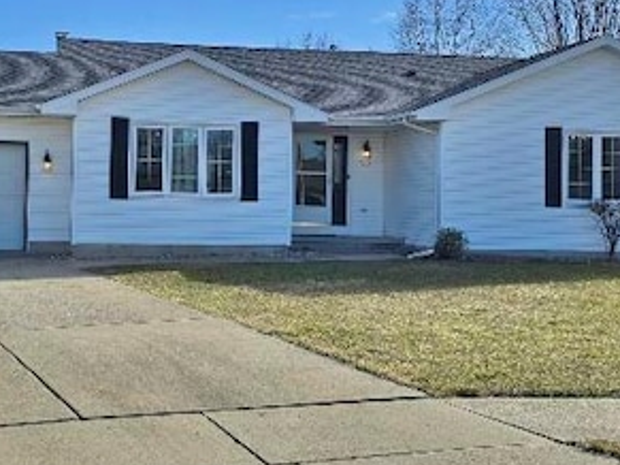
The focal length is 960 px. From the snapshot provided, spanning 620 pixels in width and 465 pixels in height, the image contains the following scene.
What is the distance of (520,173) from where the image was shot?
19048mm

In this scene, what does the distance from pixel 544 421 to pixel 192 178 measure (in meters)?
12.1

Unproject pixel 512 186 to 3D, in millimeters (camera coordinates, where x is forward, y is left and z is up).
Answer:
(19009, -3844, 897)

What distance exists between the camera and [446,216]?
18.6 m

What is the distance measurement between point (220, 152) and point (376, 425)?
40.0ft

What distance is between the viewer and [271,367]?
25.4 feet

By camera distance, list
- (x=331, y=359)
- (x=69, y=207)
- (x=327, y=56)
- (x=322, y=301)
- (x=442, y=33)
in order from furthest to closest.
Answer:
(x=442, y=33), (x=327, y=56), (x=69, y=207), (x=322, y=301), (x=331, y=359)

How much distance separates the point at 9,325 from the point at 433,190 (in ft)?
35.9

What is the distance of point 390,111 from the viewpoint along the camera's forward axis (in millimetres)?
19426

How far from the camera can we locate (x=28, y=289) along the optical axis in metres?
12.3

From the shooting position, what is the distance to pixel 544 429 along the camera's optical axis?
6.25 m

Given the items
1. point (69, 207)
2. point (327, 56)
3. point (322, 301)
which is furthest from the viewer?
point (327, 56)

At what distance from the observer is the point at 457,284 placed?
14.2m

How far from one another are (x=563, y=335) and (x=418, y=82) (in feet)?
41.6

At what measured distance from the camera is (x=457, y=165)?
18594 millimetres

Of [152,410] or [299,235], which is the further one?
[299,235]

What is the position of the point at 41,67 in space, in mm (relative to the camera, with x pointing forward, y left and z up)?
(20217, 5809, 3578)

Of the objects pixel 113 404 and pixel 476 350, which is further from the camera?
pixel 476 350

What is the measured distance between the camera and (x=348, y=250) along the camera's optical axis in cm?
1959

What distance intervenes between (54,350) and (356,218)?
509 inches

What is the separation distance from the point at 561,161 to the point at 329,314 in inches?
389

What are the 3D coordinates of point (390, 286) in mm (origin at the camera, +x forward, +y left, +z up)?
(13633, -1102, -746)

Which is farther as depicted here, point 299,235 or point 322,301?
point 299,235
